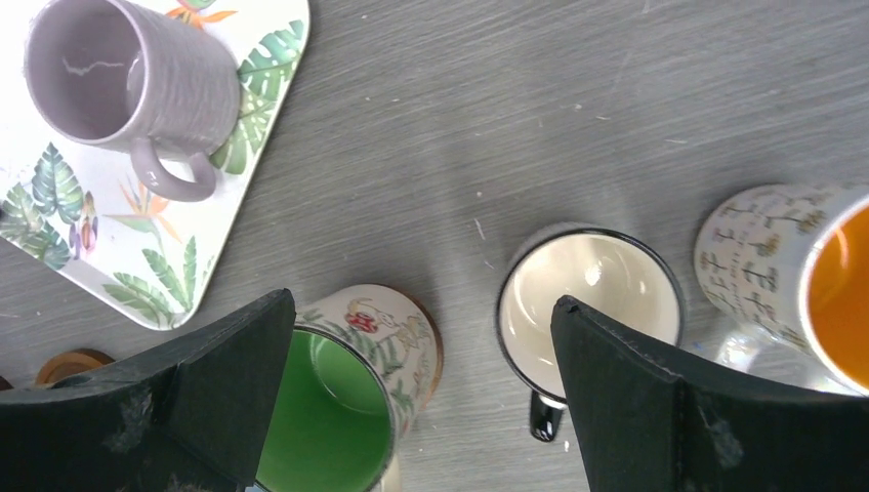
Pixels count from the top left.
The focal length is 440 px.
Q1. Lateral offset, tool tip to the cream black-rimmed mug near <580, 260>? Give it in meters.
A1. right by 0.085

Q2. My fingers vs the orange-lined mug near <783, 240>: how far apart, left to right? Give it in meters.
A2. right by 0.153

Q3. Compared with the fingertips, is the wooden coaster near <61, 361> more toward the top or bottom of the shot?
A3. bottom

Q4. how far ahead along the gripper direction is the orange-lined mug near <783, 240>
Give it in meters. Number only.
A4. 0.040

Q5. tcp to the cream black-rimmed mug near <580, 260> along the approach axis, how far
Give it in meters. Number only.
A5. 0.067

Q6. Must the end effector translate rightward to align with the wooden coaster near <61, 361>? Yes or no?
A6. no

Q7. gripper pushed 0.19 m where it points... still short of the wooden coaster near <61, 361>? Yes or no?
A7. no

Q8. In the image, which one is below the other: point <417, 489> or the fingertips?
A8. point <417, 489>

